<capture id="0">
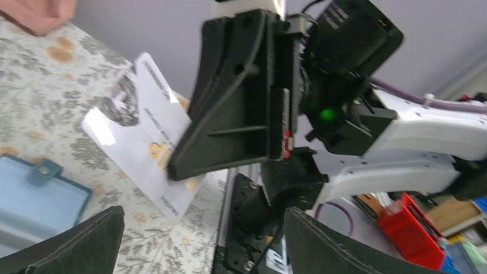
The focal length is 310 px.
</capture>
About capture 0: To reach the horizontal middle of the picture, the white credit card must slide right.
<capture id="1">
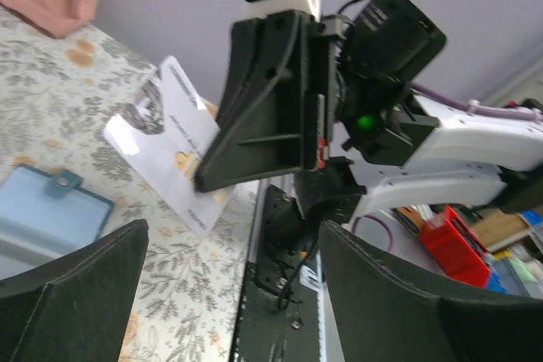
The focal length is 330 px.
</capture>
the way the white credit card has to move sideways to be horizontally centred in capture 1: right.
